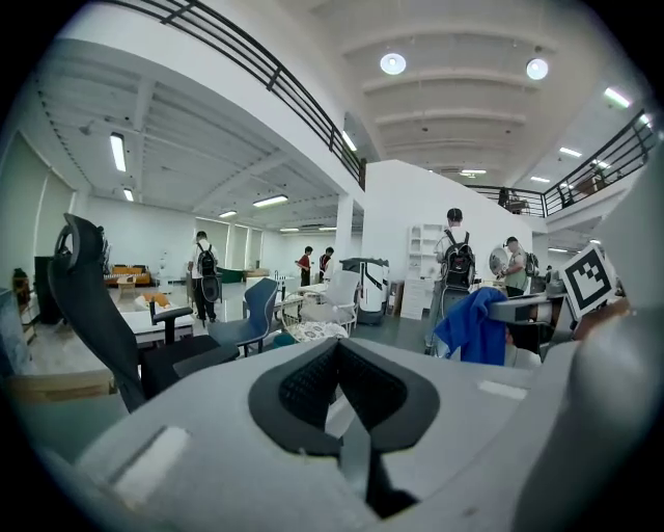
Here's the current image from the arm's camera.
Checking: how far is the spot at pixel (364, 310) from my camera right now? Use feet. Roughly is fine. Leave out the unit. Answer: 8
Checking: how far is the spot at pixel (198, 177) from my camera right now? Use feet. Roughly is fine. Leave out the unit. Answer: 8
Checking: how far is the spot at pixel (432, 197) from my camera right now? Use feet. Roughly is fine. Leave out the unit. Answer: 10
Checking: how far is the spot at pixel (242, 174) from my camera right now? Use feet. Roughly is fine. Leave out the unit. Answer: 8
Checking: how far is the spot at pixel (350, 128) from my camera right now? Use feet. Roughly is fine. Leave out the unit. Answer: 15
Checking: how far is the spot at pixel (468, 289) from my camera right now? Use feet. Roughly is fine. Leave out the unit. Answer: 4
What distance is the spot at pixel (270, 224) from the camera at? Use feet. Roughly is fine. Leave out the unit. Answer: 17
